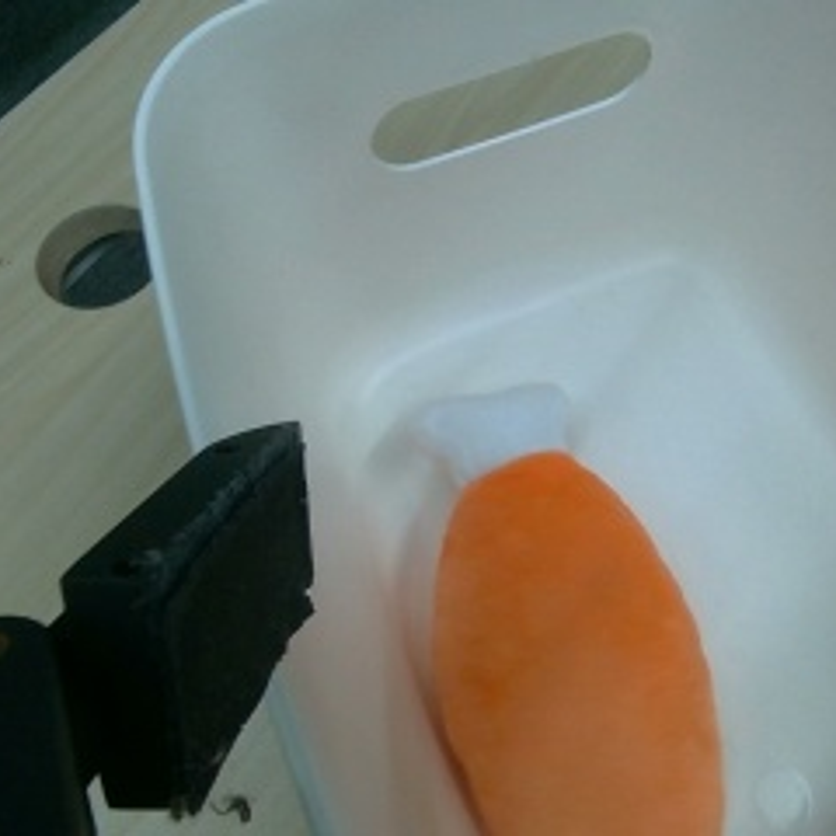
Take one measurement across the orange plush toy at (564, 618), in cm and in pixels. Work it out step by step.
Physical span ~ 6.8 cm
Opposite edges: (434, 637), (679, 602)
Span in the image = sqrt((679 - 434)**2 + (637 - 602)**2) = 247 px
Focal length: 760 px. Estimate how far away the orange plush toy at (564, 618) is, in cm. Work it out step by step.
Distance from the camera = focal length * physical span / span in the image = 760 * 6.8 / 247 = 20.9 cm
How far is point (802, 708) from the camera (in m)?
0.243
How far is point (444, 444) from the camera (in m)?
0.234
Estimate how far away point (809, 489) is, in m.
0.270
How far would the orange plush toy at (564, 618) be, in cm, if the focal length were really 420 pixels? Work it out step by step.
Distance from the camera = focal length * physical span / span in the image = 420 * 6.8 / 247 = 11.6 cm
